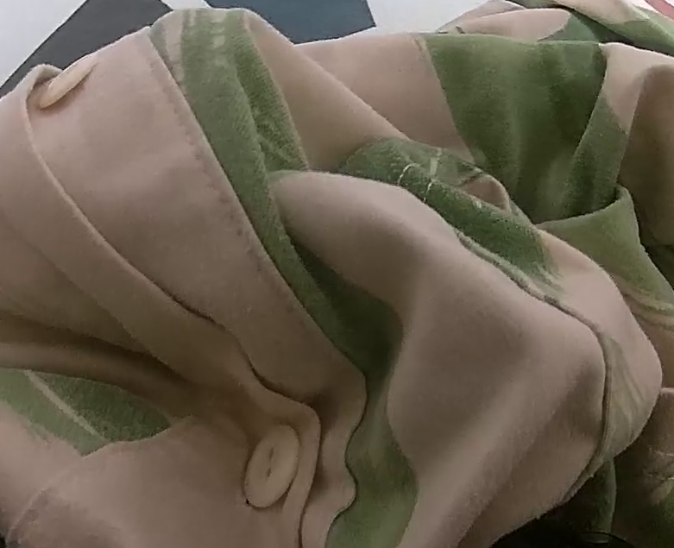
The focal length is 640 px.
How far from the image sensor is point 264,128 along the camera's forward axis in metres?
0.104

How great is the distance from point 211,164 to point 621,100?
3.33 inches

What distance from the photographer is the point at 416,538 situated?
0.084m

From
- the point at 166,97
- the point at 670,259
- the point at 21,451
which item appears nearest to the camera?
the point at 21,451

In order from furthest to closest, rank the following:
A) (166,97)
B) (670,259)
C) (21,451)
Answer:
(670,259) > (166,97) > (21,451)

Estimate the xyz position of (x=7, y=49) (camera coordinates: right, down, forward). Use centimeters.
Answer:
(-13.5, -9.9, 23.6)

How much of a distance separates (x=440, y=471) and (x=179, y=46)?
0.275 ft

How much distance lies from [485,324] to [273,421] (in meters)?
0.038

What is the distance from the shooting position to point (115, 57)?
0.367 ft

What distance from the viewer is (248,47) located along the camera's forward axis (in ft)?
0.355

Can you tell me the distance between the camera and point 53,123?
0.349ft

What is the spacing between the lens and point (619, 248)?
115mm

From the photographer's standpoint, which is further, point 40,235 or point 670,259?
point 670,259

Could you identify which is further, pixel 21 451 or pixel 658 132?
pixel 658 132

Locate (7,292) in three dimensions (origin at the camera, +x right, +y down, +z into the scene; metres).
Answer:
(-0.055, 0.002, 0.098)

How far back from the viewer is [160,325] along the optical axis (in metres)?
0.097

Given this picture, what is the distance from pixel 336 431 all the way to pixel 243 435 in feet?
0.049

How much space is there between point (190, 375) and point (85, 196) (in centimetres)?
3.4

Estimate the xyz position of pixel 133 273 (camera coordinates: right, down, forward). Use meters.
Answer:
(-0.032, 0.000, 0.098)

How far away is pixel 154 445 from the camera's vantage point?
3.65 inches

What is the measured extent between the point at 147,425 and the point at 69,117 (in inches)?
2.21

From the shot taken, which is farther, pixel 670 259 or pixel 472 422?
pixel 670 259

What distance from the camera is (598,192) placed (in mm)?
125
